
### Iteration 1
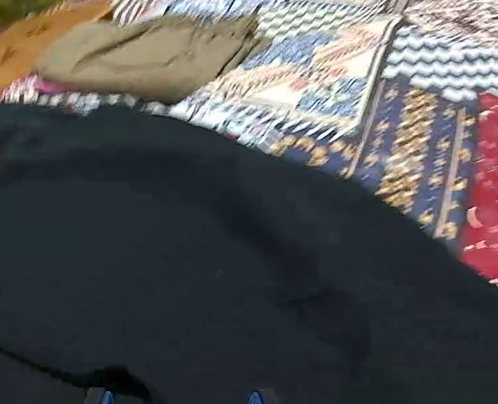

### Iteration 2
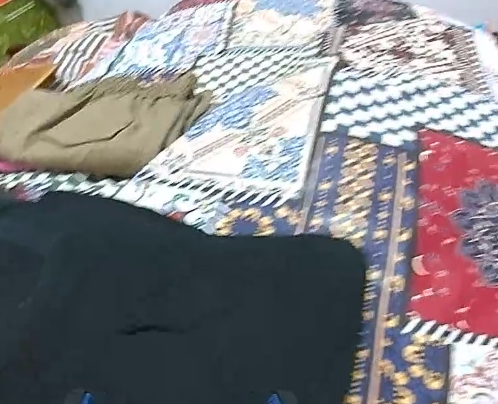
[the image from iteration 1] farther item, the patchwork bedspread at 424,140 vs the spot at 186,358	the patchwork bedspread at 424,140
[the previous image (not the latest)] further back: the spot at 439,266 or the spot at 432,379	the spot at 439,266
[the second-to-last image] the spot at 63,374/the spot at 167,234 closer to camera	the spot at 63,374
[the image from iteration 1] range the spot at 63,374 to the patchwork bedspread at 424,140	289 mm
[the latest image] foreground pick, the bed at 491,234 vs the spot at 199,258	the spot at 199,258
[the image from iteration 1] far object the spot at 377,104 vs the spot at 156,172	the spot at 377,104
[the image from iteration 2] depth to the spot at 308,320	209 mm
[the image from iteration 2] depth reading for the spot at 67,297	225 mm
